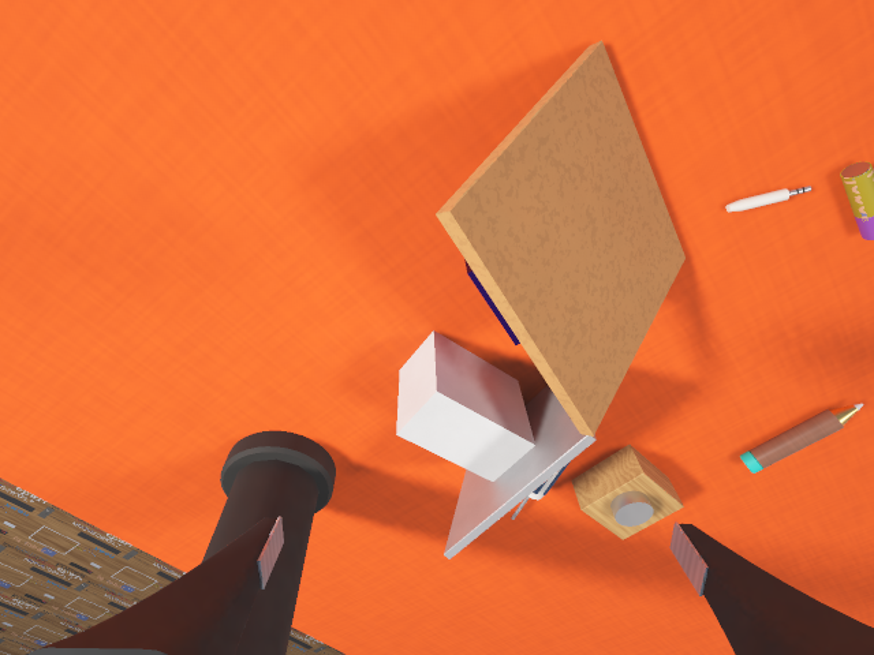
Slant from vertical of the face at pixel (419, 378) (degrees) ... 0
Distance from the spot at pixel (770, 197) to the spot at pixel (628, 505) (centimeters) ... 24.3
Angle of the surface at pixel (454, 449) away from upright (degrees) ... 90
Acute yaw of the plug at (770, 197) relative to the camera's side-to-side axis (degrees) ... 14
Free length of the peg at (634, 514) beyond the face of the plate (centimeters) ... 1.1
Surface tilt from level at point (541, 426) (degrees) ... 72
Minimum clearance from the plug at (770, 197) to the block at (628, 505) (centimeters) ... 20.2
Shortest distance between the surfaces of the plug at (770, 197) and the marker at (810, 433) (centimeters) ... 19.6
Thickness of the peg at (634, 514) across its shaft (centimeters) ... 3.1
